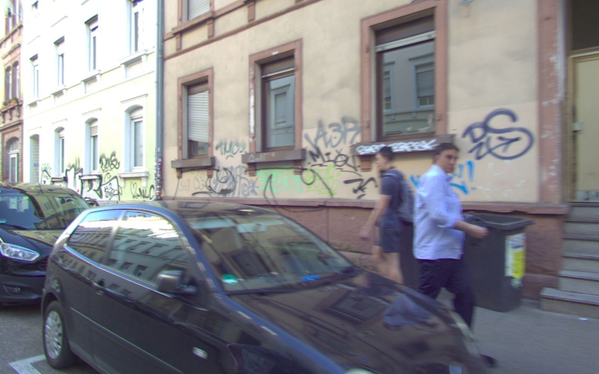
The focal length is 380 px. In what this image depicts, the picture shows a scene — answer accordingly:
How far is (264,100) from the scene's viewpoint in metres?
7.82

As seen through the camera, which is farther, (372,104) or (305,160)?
(305,160)

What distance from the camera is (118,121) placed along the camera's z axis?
11.0 m

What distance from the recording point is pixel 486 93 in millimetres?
5144

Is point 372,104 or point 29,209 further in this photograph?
point 29,209

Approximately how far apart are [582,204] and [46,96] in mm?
16897

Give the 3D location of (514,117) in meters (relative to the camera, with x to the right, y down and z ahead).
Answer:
(2.66, -0.83, 4.93)

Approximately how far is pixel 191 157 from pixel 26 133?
11468 mm

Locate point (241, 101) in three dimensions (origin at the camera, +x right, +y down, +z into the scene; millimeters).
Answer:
(-1217, -1731, 7907)

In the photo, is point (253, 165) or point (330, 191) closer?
point (330, 191)

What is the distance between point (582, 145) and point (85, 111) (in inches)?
516

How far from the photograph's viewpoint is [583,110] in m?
5.38

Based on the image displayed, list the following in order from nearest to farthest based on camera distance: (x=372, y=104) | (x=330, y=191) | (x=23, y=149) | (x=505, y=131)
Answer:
(x=505, y=131) < (x=372, y=104) < (x=330, y=191) < (x=23, y=149)

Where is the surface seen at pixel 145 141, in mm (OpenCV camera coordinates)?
(-4122, -1177, 10062)

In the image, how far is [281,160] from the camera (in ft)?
23.7

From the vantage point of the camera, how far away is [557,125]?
15.4 ft

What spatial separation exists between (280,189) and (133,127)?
6079 millimetres

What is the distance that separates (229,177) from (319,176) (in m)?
2.26

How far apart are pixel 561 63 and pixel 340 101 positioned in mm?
2956

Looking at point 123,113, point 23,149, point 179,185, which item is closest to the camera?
point 179,185

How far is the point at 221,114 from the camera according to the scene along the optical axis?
27.2 feet

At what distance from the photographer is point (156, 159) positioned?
963 cm

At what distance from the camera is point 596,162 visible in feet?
17.4
